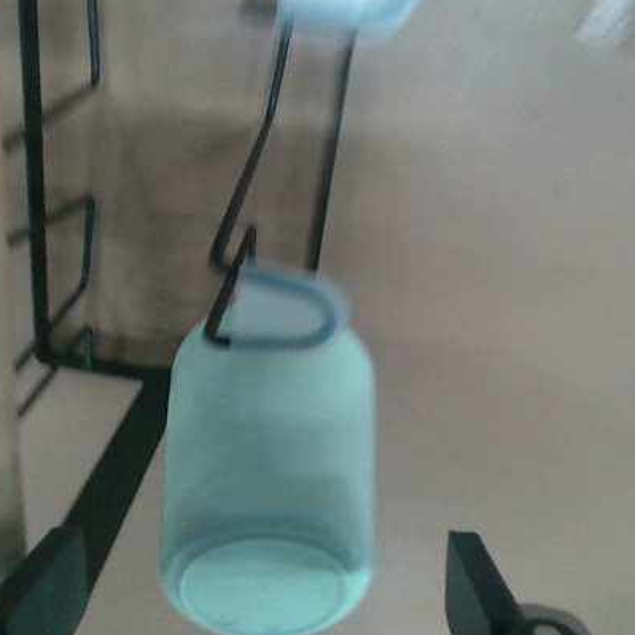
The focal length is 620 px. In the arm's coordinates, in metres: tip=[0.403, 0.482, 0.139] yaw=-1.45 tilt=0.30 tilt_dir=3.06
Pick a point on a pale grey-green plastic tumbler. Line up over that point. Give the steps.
Pale grey-green plastic tumbler: at (271, 412)
Going straight down, the gripper lands at: (273, 537)
Offset right in the image ~ -0.003 m
Offset up in the image ~ 0.020 m
Image right, in the arm's axes = (cos(yaw), sin(yaw)) = (cos(-1.45), sin(-1.45)) = (0.121, -0.993)
Image up, in the arm's axes = (-sin(yaw), cos(yaw)) = (0.993, 0.121)
Move = offset right * image right + offset up * image up = -0.003 * (0.121, -0.993) + 0.020 * (0.993, 0.121) = (0.019, 0.005) m
New position = tip + move = (0.403, 0.482) + (0.019, 0.005) = (0.422, 0.487) m
Length of the move = sqrt(0.019**2 + 0.005**2) = 0.01965 m
Lined up before the move (within 0.02 m)? 0.01965 < 0.02, so yes
